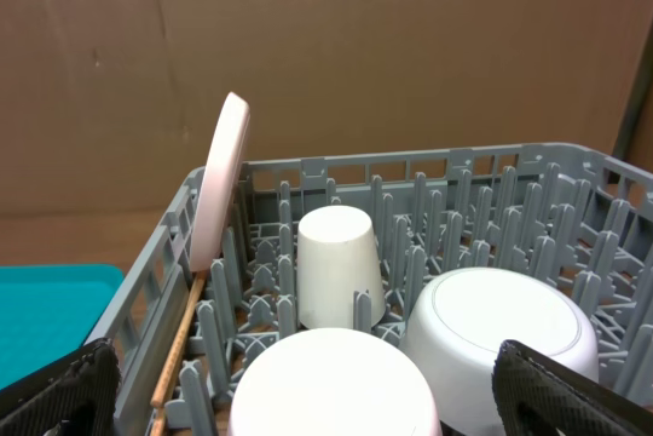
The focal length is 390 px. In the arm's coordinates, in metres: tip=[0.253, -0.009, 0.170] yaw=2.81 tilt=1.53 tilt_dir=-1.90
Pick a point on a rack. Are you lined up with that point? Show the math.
Rack: at (502, 193)
Spot straight below the gripper: below the picture
Offset right in the picture ≈ 0.225 m
Offset up in the picture ≈ 0.360 m
Picture right, in the arm's axes = (cos(yaw), sin(yaw)) = (cos(2.81), sin(2.81)) = (-0.946, 0.326)
Picture up, in the arm's axes = (-sin(yaw), cos(yaw)) = (-0.326, -0.946)
Move = offset right × picture right + offset up × picture up = 0.225 × (-0.946, 0.326) + 0.360 × (-0.326, -0.946) = (-0.330, -0.267) m
New position = tip + move = (0.253, -0.009) + (-0.330, -0.267) = (-0.077, -0.276) m
Distance to move = √((-0.330)² + (-0.267)²) = 0.424 m
Lined up (within 0.02 m)? 0.424 ≥ 0.02, so no
